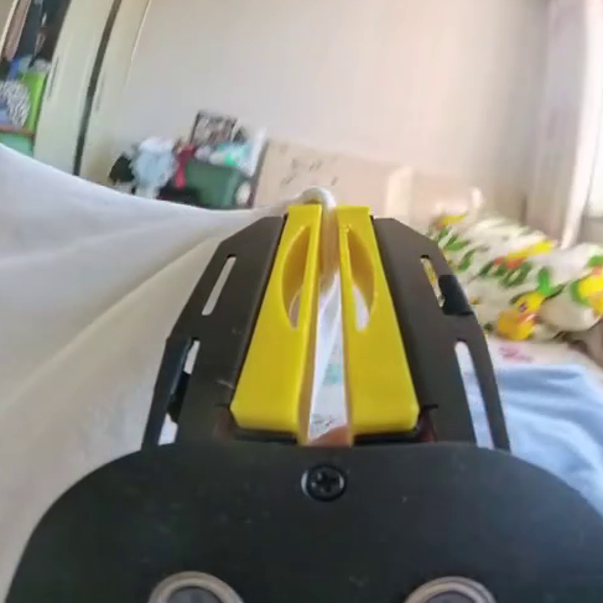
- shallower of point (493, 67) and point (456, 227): Point (456, 227)
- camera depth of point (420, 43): 222 cm
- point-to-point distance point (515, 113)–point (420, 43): 103 cm
